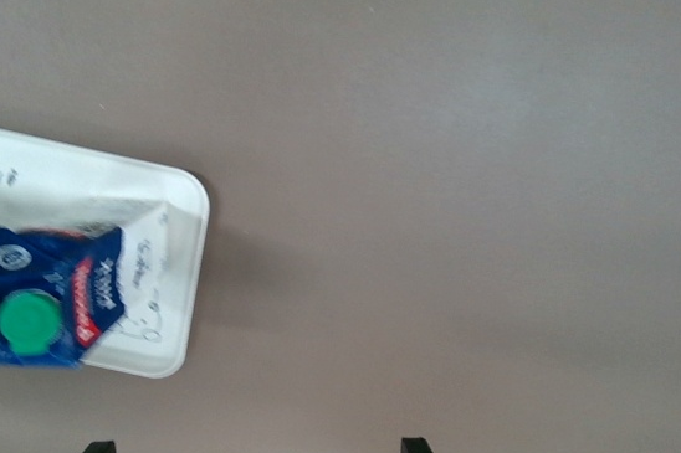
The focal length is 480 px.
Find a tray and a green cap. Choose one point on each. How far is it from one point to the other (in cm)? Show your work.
Tray: at (21, 178), depth: about 45.5 cm
Green cap: at (30, 314), depth: about 27.7 cm
Difference in the image plane: about 15.6 cm
Depth difference = 45.5 - 27.7 = 17.8 cm
Total distance = sqrt(difference in the image plane^2 + depth difference^2) = sqrt(15.6^2 + 17.8^2) = 23.7 cm
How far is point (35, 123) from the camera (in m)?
0.444
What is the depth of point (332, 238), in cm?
46.5
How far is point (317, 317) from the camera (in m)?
0.490
